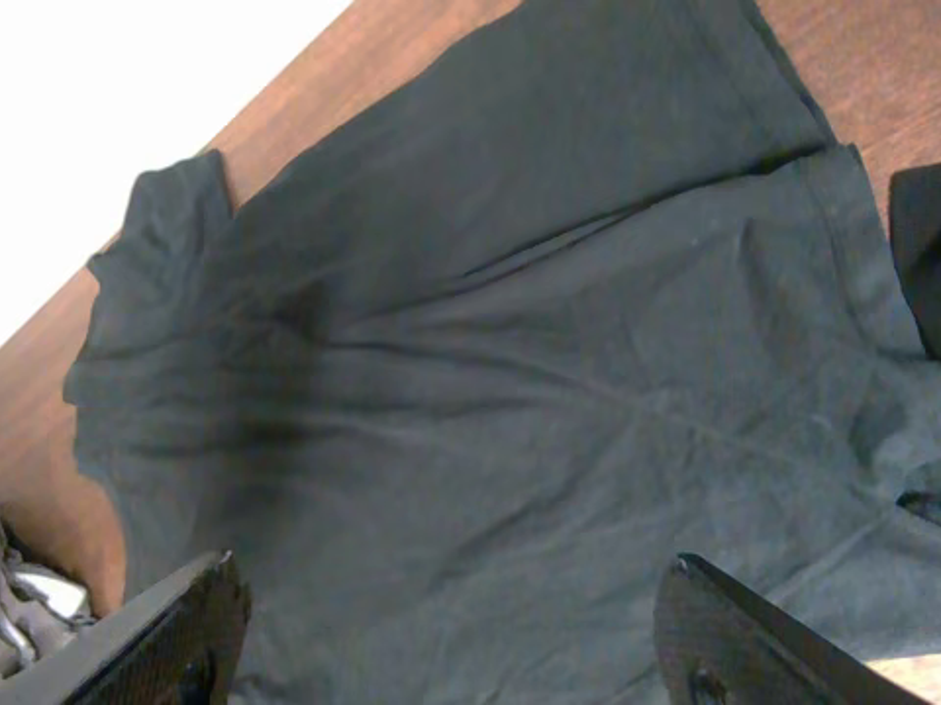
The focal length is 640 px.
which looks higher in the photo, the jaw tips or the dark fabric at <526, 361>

the dark fabric at <526, 361>

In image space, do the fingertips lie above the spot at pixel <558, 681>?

yes

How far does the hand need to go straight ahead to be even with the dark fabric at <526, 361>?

32.2 centimeters

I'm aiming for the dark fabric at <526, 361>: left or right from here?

right

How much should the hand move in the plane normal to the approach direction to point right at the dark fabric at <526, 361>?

5.0 centimeters to the right, 11.6 centimeters down

